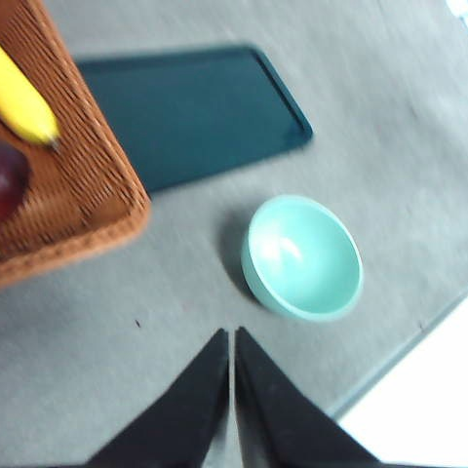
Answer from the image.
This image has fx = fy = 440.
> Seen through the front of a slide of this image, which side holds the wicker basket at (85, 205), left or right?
Left
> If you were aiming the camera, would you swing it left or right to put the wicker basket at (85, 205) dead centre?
Left
